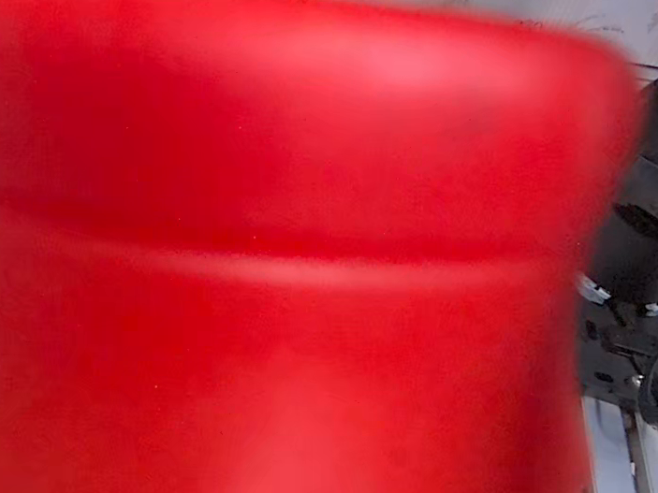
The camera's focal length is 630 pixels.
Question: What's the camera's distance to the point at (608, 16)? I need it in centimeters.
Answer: 75.6cm.

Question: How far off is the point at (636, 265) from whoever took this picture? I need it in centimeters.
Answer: 50.0cm.

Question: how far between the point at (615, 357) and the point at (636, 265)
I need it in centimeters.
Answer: 5.8cm.

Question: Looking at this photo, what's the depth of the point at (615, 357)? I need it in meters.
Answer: 0.494m.

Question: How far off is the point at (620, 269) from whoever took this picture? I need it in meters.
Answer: 0.506m.

